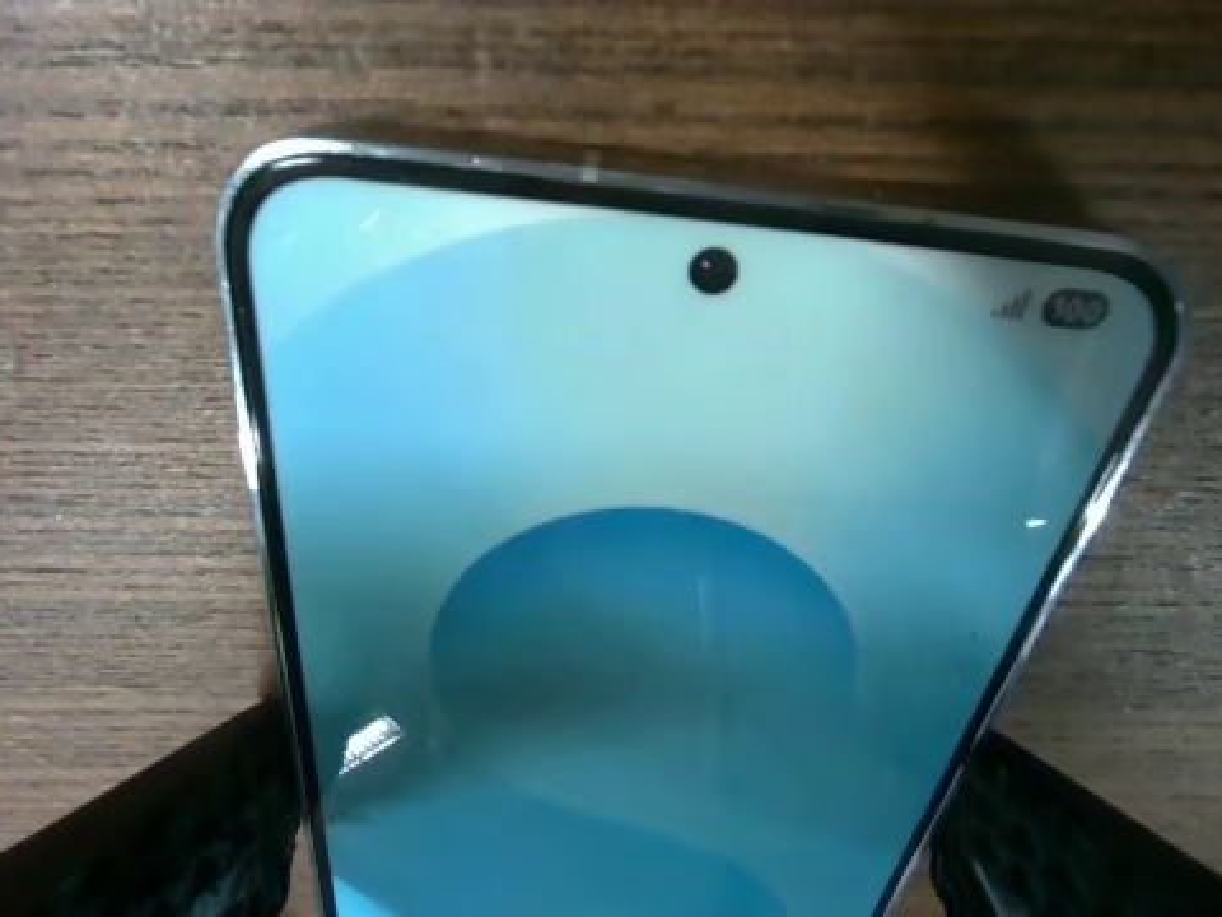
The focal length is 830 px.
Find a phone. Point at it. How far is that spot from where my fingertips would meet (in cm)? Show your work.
Where the fingertips would meet: at (617, 753), depth ≈ 9.5 cm
Phone: at (688, 434), depth ≈ 6.5 cm
Forward = object depth - fingertip depth = 6.5 - 9.5 = -3.0 cm
Right of the fingertips ≈ 0.6 cm
Down from the fingertips ≈ -3.6 cm
Distance = sqrt(forward^2 + right^2 + down^2) = sqrt((-3.0)^2 + 0.6^2 + (-3.6)^2) = 4.7 cm
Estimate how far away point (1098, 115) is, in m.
0.060
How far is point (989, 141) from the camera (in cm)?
6.1
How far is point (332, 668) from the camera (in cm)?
7.9
